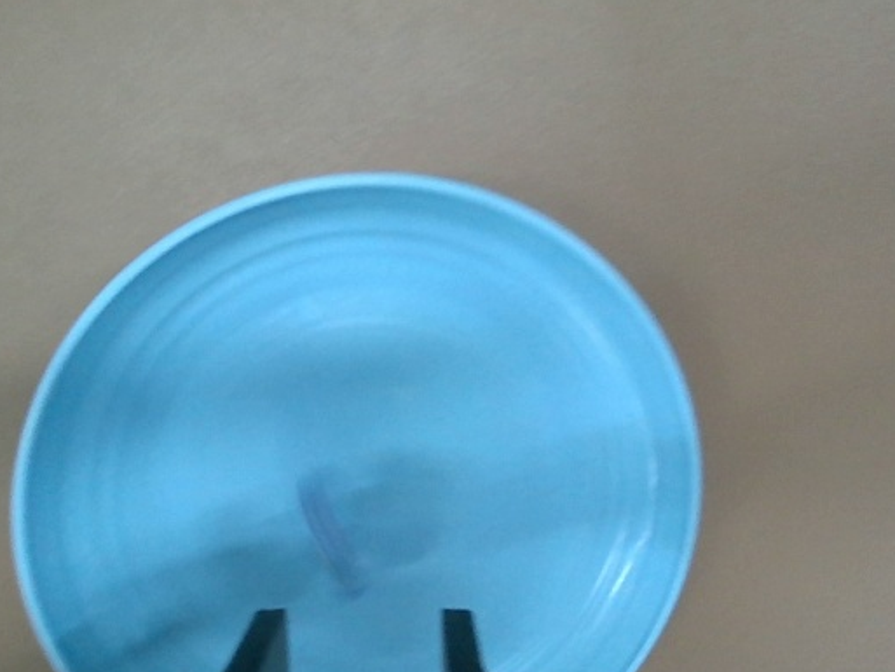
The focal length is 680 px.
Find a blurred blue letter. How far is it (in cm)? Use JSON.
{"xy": [335, 531], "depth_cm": 21.4}
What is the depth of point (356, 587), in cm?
21.8
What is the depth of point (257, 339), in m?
0.199
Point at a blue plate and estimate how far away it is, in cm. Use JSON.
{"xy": [367, 315], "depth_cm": 20.2}
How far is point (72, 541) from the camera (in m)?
0.192
